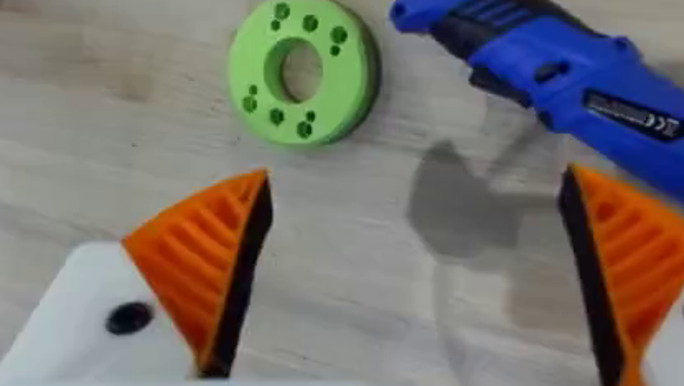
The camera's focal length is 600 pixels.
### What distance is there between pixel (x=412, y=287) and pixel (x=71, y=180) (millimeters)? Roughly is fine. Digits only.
255

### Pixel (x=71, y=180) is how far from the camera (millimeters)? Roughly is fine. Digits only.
445

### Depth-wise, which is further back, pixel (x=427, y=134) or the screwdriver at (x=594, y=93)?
pixel (x=427, y=134)

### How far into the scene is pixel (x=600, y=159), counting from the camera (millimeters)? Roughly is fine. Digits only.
306

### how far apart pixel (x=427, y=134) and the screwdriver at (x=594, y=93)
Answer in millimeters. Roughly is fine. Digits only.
103

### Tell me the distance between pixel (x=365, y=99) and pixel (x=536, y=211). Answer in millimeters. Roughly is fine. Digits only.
115

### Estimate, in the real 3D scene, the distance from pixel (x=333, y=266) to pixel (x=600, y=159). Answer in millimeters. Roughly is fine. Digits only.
168

